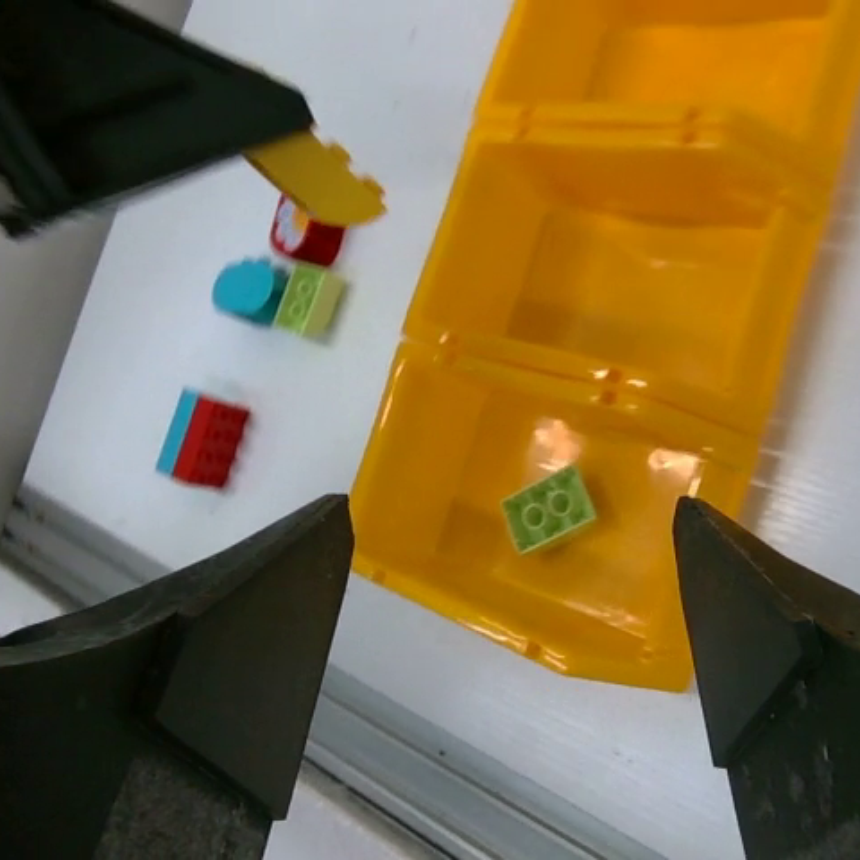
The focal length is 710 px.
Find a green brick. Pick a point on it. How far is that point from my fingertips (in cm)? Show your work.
Where the fingertips would meet: pixel (509, 515), depth ≈ 14.9 cm
Green brick: pixel (549, 511), depth ≈ 36.6 cm
Ahead = object depth − fingertip depth = 36.6 − 14.9 = 21.7 cm
Right of the fingertips ≈ 1.2 cm
Down from the fingertips ≈ 2.6 cm
Straight-line distance = √(ahead² + right² + down²) = √(21.7² + 1.2² + 2.6²) = 21.9 cm
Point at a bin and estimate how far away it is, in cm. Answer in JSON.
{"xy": [665, 215], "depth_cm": 38.2}
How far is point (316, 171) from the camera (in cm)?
23.7
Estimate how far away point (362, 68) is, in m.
0.53
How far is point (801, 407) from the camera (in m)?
0.34
